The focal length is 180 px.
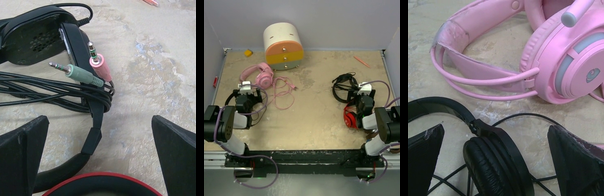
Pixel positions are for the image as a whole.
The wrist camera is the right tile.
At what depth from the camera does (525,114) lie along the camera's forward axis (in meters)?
0.207

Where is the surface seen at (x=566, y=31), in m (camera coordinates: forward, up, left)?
(0.136, 0.052, -0.047)

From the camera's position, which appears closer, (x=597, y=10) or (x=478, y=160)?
(x=478, y=160)

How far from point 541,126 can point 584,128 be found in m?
0.049

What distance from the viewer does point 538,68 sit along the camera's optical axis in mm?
152

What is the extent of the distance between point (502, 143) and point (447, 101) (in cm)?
8.2

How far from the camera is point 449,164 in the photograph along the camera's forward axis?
181 millimetres

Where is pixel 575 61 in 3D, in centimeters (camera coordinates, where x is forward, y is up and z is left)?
(14.5, 3.0, -5.8)

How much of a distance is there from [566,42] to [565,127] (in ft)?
0.331

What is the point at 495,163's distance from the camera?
118 mm

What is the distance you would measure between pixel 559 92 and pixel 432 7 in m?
0.275

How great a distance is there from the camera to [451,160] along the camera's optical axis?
18.3cm

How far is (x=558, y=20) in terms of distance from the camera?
0.143m

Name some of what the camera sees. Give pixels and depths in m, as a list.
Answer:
- pink ear cup (578, 61): 0.145 m

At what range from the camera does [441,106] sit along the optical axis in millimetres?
189

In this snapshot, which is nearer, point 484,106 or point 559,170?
point 559,170

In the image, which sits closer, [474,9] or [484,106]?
[484,106]

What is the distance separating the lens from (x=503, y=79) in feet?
0.504
